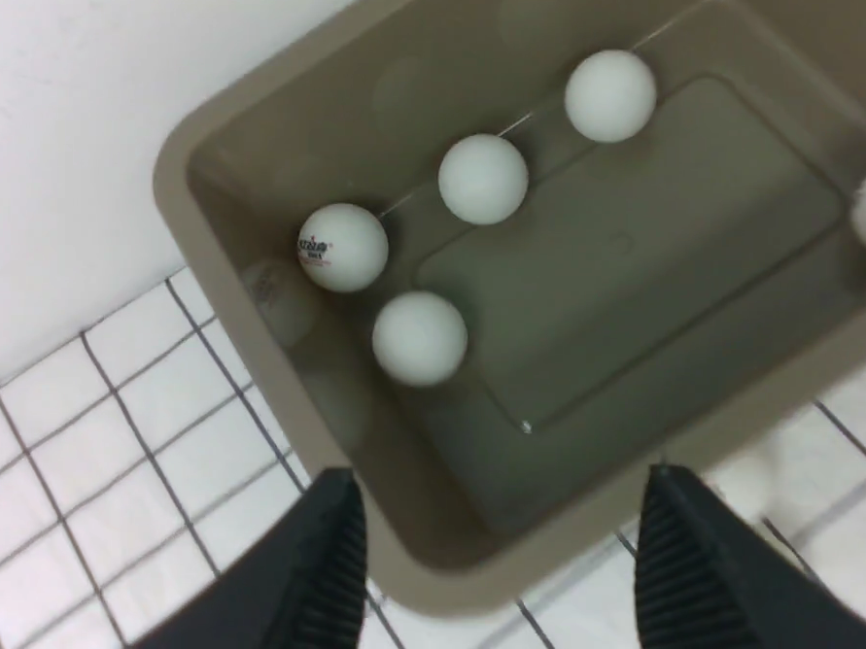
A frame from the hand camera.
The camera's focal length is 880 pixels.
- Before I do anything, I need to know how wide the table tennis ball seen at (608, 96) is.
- 4.0 cm
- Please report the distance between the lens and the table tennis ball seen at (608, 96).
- 37.9 cm
